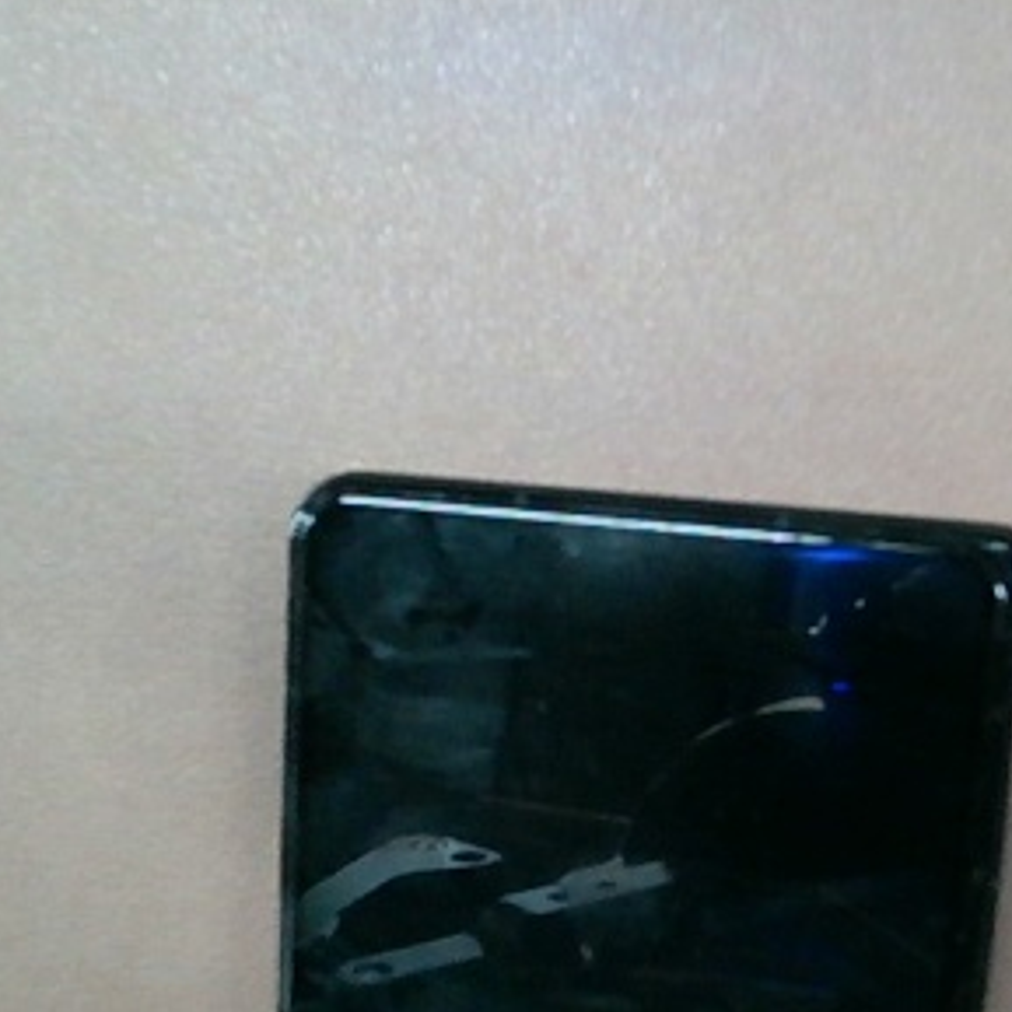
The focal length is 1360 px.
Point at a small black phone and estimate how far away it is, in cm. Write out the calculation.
Pixel: (649, 768)
Edge pixels: (284, 983), (977, 1007)
Size in the image = √((977 − 284)² + (1007 − 983)²) = 693 px
True size ≈ 6.9 cm
Depth = focal length × true size / size in the image = 1360 × 6.9 / 693 = 13.5 cm
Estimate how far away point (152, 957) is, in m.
0.15
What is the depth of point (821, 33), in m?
0.13
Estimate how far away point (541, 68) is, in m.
0.13
